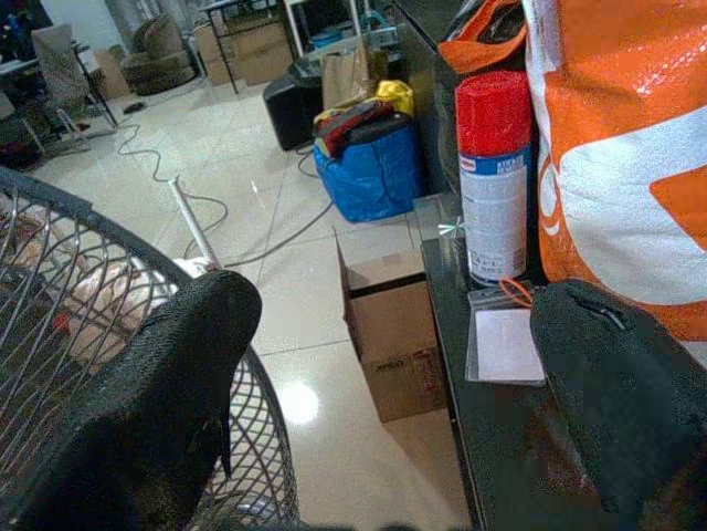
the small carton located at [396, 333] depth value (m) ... 0.877
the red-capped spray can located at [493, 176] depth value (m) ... 0.366
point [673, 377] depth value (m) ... 0.062
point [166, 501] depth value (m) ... 0.063
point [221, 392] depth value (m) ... 0.080
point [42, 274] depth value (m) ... 0.193
